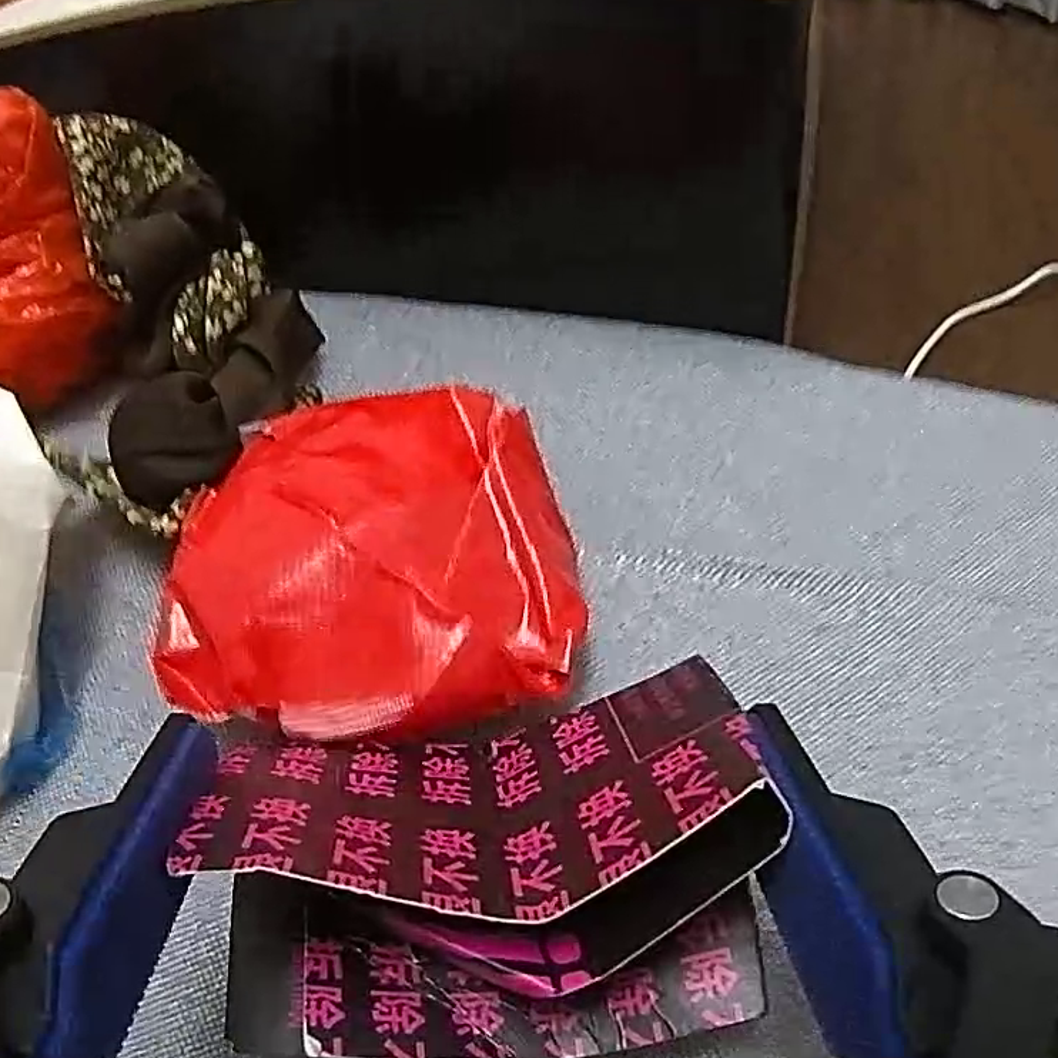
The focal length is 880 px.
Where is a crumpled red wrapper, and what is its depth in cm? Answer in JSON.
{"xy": [370, 572], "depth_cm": 15.0}
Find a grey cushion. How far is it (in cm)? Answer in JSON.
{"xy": [899, 599], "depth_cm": 16.1}
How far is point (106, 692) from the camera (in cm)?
17.2
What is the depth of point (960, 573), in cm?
16.2
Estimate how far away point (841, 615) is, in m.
0.161
